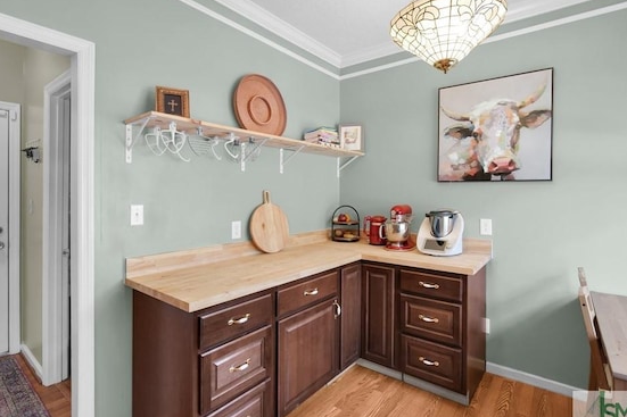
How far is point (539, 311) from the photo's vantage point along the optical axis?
212 cm

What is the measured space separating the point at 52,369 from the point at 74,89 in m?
1.92

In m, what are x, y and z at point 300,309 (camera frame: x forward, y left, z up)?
(1.87, 0.07, -0.58)

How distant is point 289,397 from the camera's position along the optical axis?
1807 millimetres

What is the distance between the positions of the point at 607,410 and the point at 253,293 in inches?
55.6

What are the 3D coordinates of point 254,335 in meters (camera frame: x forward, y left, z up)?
(1.59, 0.29, -0.62)

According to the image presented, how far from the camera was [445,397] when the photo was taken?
2.06 metres

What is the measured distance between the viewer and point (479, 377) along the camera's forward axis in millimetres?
2181

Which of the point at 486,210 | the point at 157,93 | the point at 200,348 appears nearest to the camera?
the point at 200,348

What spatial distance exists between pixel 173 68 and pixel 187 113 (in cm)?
36

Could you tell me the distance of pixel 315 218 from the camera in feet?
9.43

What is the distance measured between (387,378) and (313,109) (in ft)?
7.29

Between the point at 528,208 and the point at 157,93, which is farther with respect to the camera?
the point at 528,208

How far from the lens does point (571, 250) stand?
6.56 feet

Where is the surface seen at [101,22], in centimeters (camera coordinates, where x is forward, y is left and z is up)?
(157, 103, 92)

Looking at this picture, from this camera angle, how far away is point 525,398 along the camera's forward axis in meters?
2.04

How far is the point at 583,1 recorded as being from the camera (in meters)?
1.91

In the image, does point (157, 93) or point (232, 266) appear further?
point (232, 266)

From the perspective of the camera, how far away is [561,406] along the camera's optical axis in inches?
77.0

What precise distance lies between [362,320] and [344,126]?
1.75m

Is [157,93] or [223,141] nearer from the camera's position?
[157,93]

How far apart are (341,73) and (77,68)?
2.20 metres

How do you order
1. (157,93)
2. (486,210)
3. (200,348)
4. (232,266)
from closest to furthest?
1. (200,348)
2. (157,93)
3. (232,266)
4. (486,210)
